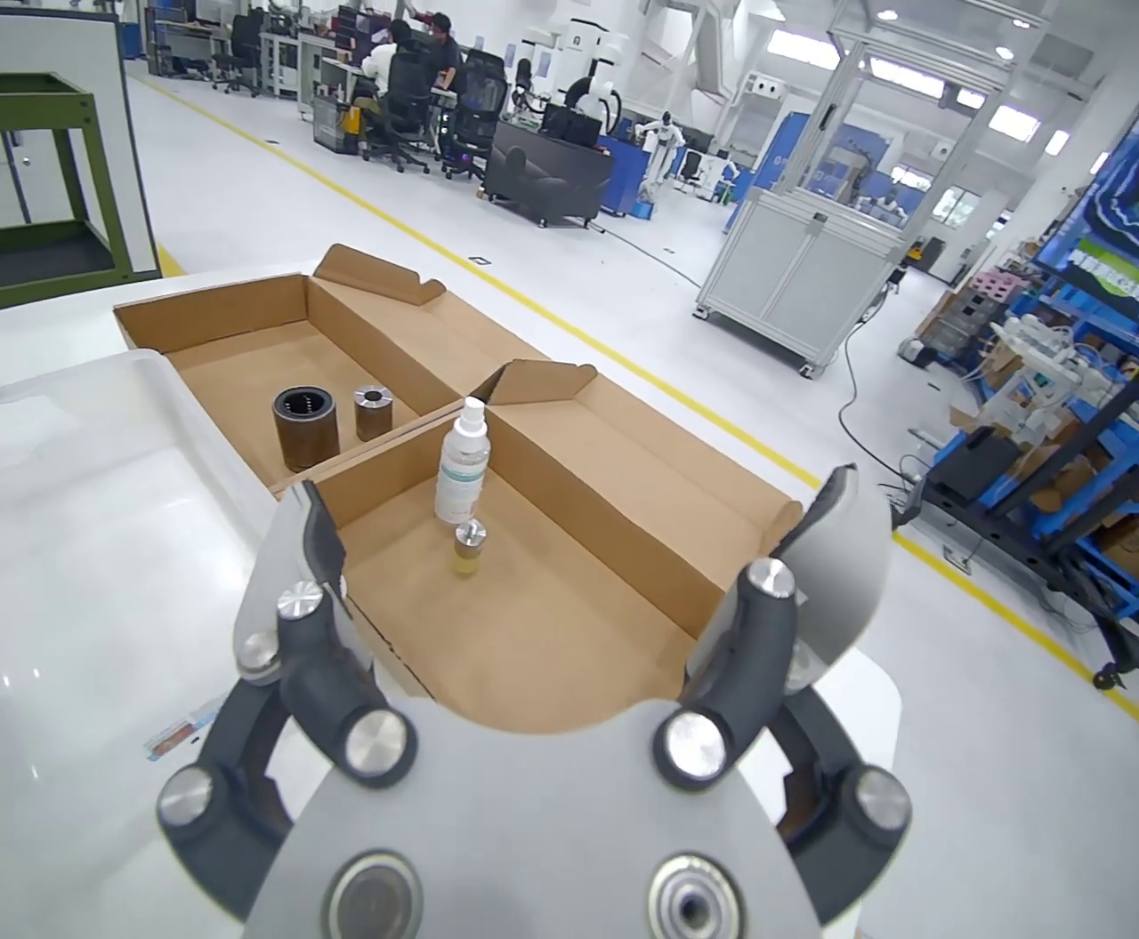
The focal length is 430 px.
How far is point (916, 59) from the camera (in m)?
2.02
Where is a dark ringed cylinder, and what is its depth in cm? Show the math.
Pixel: (306, 426)
Edge pixels: (278, 434), (336, 421)
Size in pixels = sqrt((336 - 278)^2 + (434 - 421)^2) = 59 px
Actual size: about 5.0 cm
Depth = focal length * actual size / size in pixels = 430 * 5.0 / 59 = 36.4 cm
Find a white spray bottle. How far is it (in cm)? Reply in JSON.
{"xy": [463, 472], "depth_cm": 36.9}
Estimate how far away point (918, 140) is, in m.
2.69
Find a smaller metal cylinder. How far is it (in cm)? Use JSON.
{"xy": [371, 411], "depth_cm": 43.6}
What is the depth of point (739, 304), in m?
2.91
